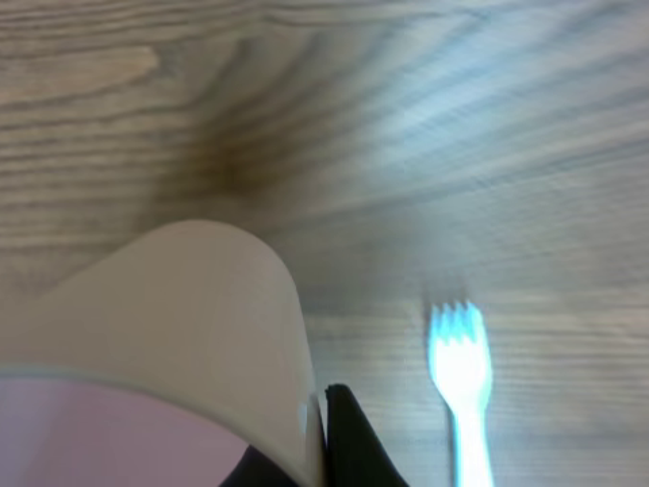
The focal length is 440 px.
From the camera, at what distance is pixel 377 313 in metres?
0.205

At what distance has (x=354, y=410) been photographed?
7.9cm

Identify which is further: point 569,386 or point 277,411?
point 569,386

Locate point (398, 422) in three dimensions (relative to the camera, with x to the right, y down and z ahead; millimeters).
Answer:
(37, 90, 220)

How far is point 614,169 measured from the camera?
0.182m

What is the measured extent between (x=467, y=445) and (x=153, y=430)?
167mm

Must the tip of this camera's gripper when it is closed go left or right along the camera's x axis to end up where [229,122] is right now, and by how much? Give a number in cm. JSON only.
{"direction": "left", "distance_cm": 3.8}

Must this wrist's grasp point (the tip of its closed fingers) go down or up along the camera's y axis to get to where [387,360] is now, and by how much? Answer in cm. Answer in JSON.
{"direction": "down", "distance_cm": 2.2}

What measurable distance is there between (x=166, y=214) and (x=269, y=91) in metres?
0.071

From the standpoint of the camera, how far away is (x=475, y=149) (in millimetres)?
183

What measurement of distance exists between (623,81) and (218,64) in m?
0.162

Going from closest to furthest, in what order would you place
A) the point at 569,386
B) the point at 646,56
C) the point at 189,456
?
the point at 189,456, the point at 646,56, the point at 569,386

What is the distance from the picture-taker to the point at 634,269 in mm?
192

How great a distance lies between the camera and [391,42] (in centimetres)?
17.4

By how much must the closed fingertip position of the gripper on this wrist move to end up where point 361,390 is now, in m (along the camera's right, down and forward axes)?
(0.020, 0.038, 0.121)

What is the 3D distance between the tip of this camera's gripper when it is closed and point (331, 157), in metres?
0.116

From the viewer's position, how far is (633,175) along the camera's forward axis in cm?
18.2

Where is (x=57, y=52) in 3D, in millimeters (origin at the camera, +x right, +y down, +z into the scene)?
(-113, -81, 183)

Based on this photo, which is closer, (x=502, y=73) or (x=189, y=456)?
(x=189, y=456)

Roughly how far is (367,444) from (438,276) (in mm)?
140

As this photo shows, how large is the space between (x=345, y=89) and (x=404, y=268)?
8.1cm

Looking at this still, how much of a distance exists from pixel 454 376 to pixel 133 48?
0.661ft

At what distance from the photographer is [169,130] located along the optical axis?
0.188 metres

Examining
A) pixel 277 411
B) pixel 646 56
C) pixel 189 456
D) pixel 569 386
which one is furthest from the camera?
pixel 569 386

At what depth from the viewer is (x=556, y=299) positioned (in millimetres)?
198

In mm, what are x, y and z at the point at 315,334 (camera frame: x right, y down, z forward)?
(-4, 43, 209)

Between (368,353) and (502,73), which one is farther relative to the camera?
(368,353)
